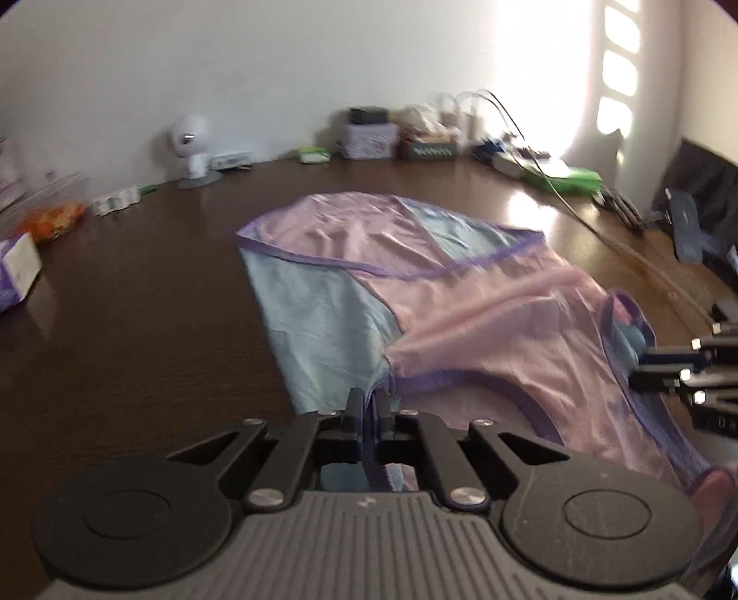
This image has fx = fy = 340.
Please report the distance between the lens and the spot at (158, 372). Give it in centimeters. The camera is 20.6 centimeters from the spot at (158, 372).
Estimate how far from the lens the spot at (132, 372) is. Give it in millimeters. 205 millimeters, roughly.
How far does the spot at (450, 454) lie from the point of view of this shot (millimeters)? Depth: 75 millimeters.
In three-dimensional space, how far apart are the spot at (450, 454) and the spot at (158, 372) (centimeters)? It comes to 21.1 centimeters.
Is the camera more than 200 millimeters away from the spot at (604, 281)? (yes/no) yes
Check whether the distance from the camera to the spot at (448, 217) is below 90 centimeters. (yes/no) yes
